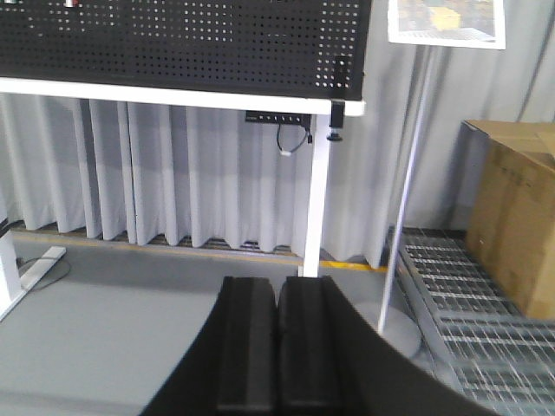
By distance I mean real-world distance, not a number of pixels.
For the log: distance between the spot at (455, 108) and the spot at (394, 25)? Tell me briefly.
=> ~82 centimetres
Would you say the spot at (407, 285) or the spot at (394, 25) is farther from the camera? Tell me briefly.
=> The spot at (407, 285) is farther.
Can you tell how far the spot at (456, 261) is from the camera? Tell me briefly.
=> Depth: 160 centimetres.
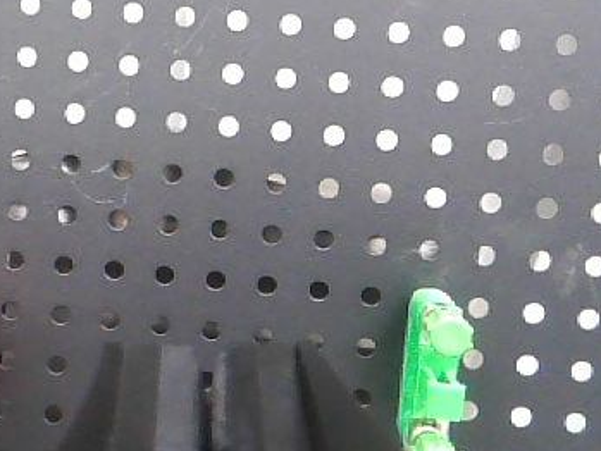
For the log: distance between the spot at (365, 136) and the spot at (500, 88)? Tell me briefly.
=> ~4 centimetres
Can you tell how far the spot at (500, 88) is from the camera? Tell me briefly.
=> Depth: 26 centimetres.
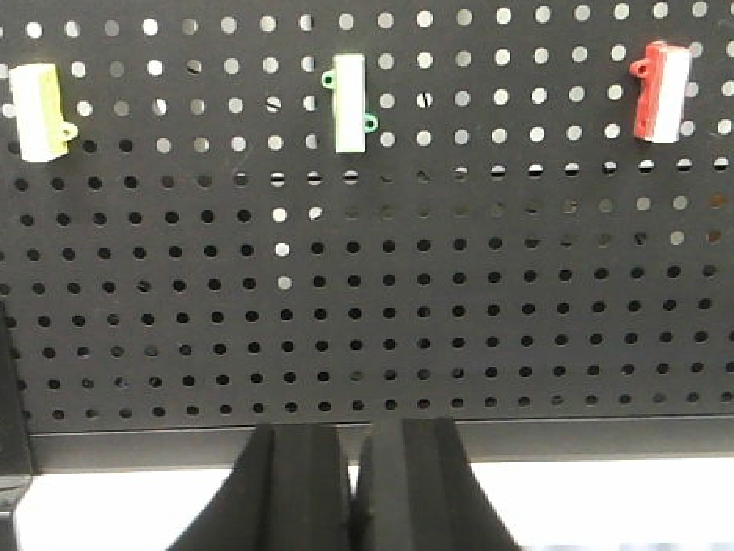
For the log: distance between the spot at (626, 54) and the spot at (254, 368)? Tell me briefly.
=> ~21 centimetres
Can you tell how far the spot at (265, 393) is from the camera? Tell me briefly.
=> Depth: 36 centimetres.
